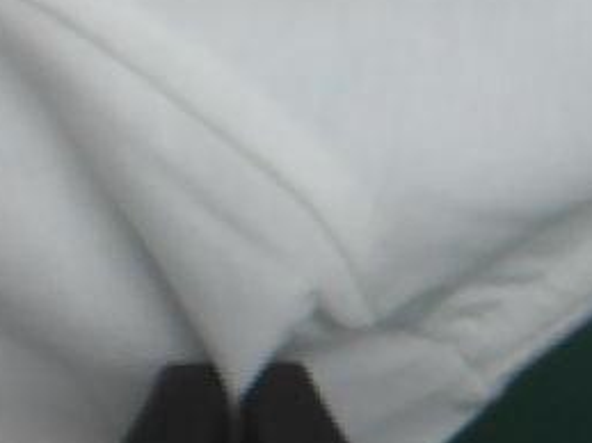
**Question:** What's the distance from my viewpoint to point (x=328, y=186) (m)? A rough figure will do.
**Answer:** 0.12 metres

**Question:** What's the distance from my viewpoint to point (x=412, y=409) (m)? A rough figure will do.
**Answer:** 0.13 metres

**Question:** What's the distance from my viewpoint to point (x=195, y=19) (m)? A rough figure will do.
**Answer:** 0.12 metres

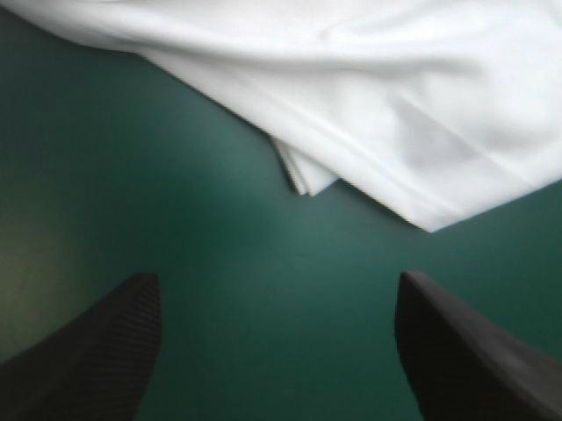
**Question:** What's the distance from my viewpoint to point (x=419, y=329) (m)? A rough figure will do.
**Answer:** 0.10 metres

**Question:** What's the distance from my viewpoint to point (x=542, y=317) (m)? A rough figure will do.
**Answer:** 0.28 metres

**Question:** What's the distance from my viewpoint to point (x=226, y=346) (m)? A rough figure will do.
**Answer:** 0.25 metres

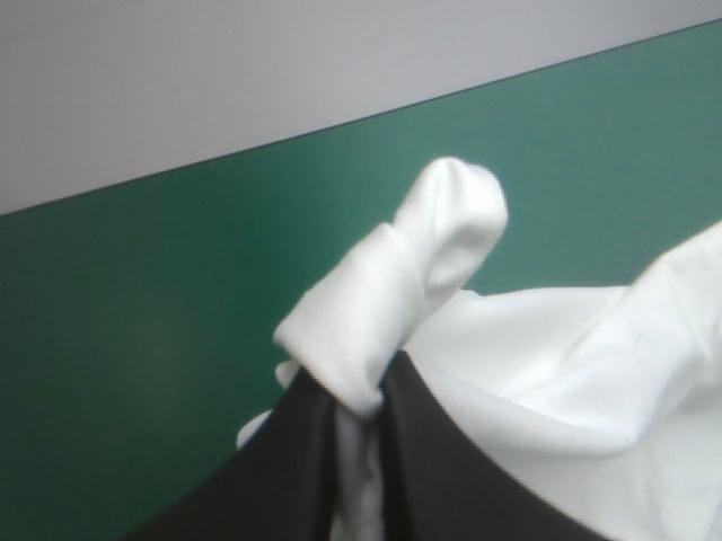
**Question:** What's the distance from my viewpoint to point (x=148, y=20) (m)? A rough figure will do.
**Answer:** 0.64 metres

**Question:** What's the distance from my viewpoint to point (x=500, y=343) (m)? A rough figure will do.
**Answer:** 0.22 metres

**Question:** What's the distance from my viewpoint to point (x=25, y=224) (m)? A rough figure will do.
**Answer:** 0.50 metres

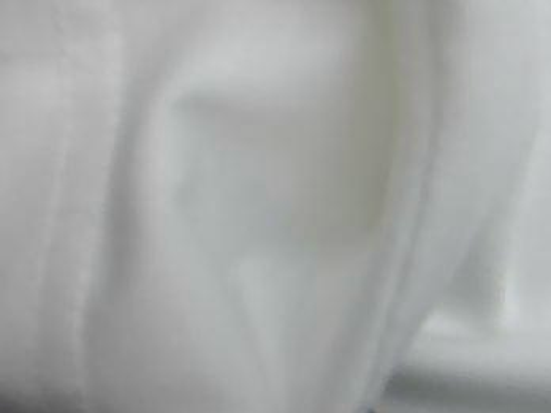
**Question:** What's the distance from my viewpoint to point (x=425, y=374) (m)? A rough figure will do.
**Answer:** 0.13 metres

**Question:** What's the distance from my viewpoint to point (x=524, y=147) (m)? A rough figure will do.
**Answer:** 0.12 metres

**Question:** What's the distance from my viewpoint to point (x=387, y=260) (m)? A rough figure will do.
**Answer:** 0.12 metres

